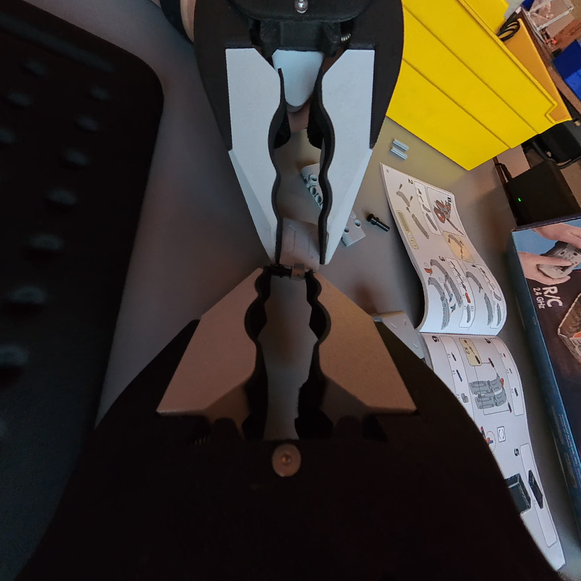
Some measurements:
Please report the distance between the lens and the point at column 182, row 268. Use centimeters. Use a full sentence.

The point at column 182, row 268 sits 13.5cm from the camera.

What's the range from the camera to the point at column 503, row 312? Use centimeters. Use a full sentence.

Relative to the camera, the point at column 503, row 312 sits at a depth of 24.9cm.

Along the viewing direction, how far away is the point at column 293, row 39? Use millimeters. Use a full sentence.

Relative to the camera, the point at column 293, row 39 sits at a depth of 117mm.

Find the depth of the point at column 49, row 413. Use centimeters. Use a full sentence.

The camera sees the point at column 49, row 413 at a depth of 8.3cm.

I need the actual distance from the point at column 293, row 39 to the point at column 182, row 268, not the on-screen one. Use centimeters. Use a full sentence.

The vector from the point at column 293, row 39 to the point at column 182, row 268 has a length of 12.5cm.

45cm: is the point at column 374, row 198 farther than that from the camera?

no

